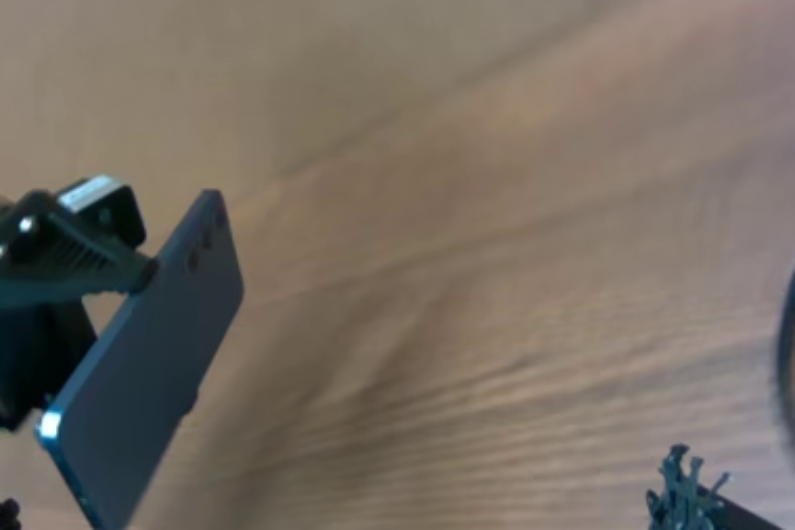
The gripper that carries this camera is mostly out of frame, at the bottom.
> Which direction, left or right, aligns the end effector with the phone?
Left.
